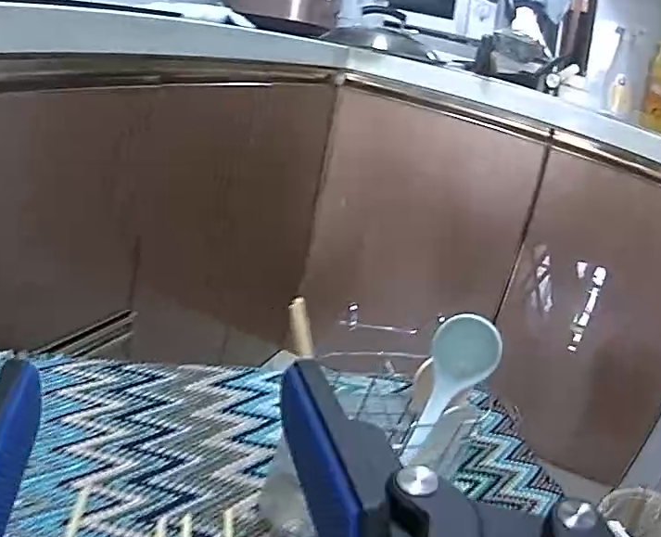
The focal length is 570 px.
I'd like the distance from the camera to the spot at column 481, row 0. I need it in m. 1.428
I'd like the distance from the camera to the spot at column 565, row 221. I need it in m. 1.054
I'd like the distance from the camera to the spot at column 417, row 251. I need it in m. 1.182
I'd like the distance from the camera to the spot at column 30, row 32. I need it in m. 0.407
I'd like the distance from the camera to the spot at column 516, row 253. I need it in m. 1.107
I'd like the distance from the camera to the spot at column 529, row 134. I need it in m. 1.035
